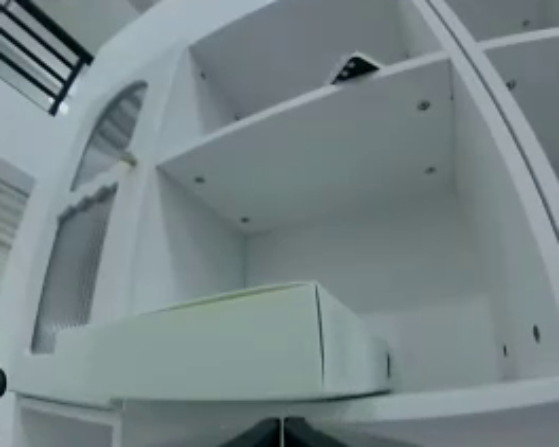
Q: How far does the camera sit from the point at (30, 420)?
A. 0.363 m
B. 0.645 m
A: A
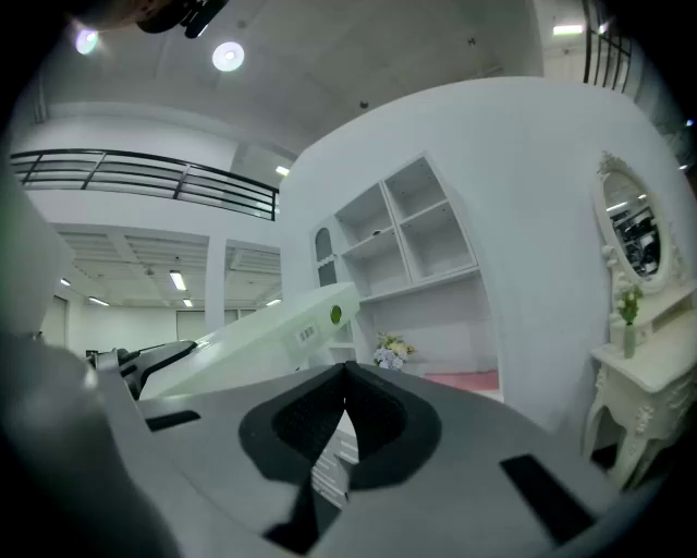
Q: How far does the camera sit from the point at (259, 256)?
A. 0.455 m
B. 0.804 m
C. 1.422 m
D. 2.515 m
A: D
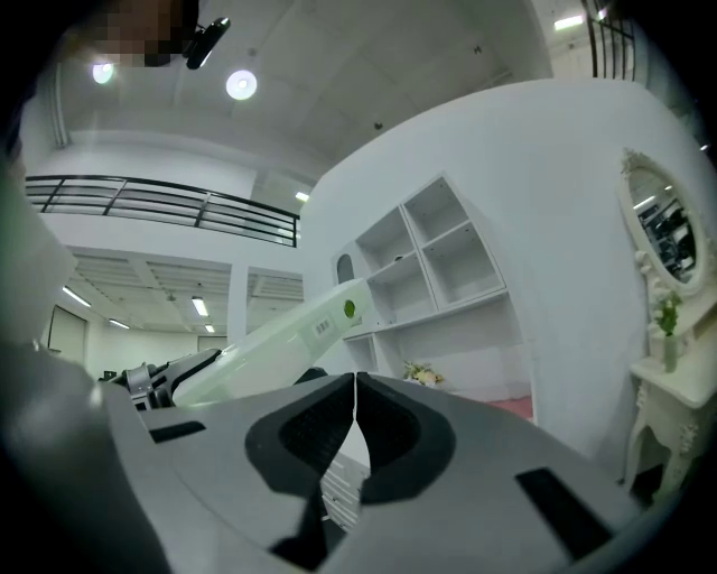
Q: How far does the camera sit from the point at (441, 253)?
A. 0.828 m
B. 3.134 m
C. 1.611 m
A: A
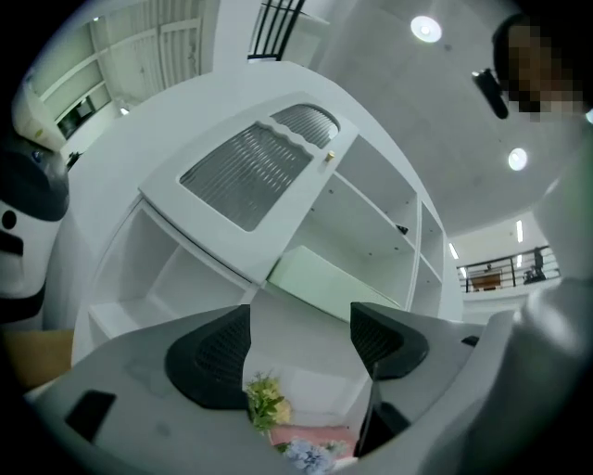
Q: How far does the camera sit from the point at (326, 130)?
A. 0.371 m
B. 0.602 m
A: A
